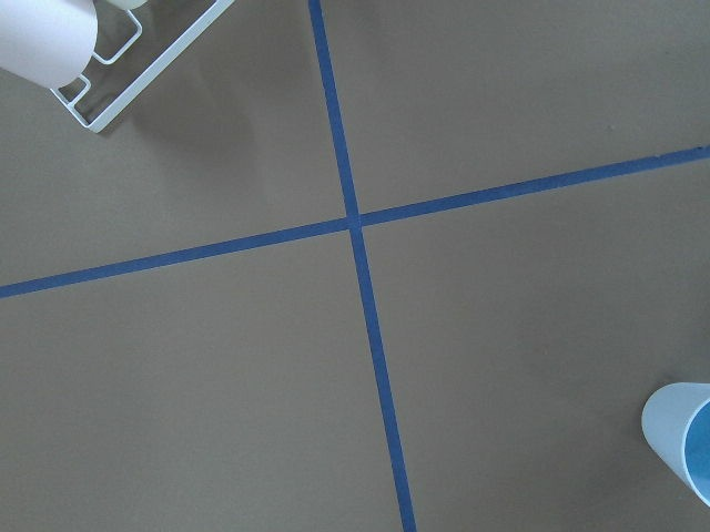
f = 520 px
Tell me the distance from the viewpoint to the spot at pixel column 17, row 406. A rough figure will do.
Answer:
44 cm
Compute the depth of the spot at pixel column 21, row 439 in camera coordinates. A rough figure will do.
Answer:
44 cm
How much is the distance from the spot at pixel column 30, row 105 to the spot at pixel column 21, row 439? A rough figure will do.
Answer:
29 cm
